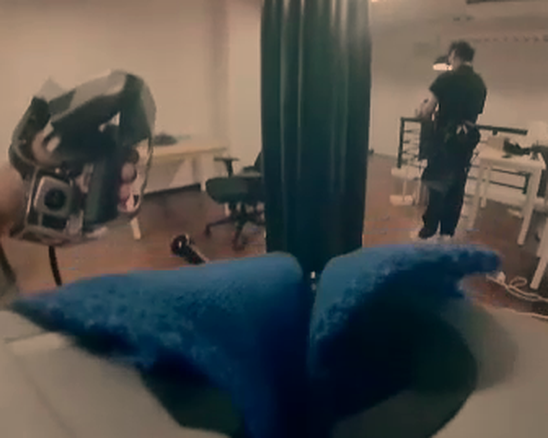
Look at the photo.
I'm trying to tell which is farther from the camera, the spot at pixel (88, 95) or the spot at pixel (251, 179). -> The spot at pixel (251, 179).
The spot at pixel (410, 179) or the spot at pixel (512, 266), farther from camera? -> The spot at pixel (410, 179).
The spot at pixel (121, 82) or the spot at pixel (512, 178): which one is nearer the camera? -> The spot at pixel (121, 82).
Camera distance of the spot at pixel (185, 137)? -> Roughly 2.97 metres.
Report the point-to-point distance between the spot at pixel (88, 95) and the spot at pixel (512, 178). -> Roughly 4.41 metres.
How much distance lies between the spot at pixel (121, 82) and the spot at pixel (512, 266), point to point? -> Roughly 2.45 metres.
